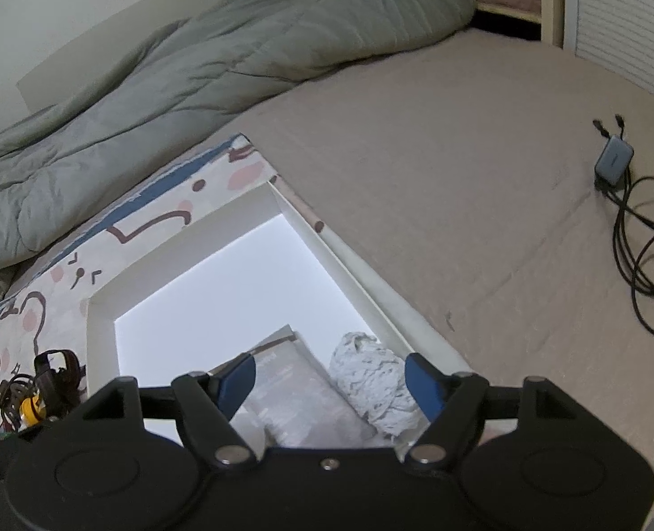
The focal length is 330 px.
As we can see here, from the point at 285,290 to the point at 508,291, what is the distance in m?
0.211

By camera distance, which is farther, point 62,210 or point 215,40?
point 215,40

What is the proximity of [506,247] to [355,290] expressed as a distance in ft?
0.553

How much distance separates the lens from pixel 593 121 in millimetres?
402

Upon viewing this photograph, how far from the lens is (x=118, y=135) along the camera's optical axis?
0.568 m

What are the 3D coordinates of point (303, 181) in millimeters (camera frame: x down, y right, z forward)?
(-116, -32, 449)

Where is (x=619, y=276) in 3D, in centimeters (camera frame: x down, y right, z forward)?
(0.8, 30.1, 24.5)

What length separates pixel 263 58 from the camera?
2.028 ft

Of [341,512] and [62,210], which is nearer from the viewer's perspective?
[341,512]

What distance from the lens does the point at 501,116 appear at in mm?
455

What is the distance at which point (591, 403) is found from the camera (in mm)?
185

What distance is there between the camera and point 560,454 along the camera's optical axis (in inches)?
1.78

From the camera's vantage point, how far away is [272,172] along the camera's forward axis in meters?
0.422

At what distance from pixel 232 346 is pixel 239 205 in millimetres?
160

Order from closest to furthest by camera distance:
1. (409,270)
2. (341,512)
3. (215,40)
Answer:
(341,512)
(409,270)
(215,40)

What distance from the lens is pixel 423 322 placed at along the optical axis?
0.241 meters

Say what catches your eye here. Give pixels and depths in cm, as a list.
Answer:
- cartoon-print cloth (156, 217): 46.4 cm
- tan sheet (438, 154): 42.2 cm

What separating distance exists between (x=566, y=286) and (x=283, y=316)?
0.273 m
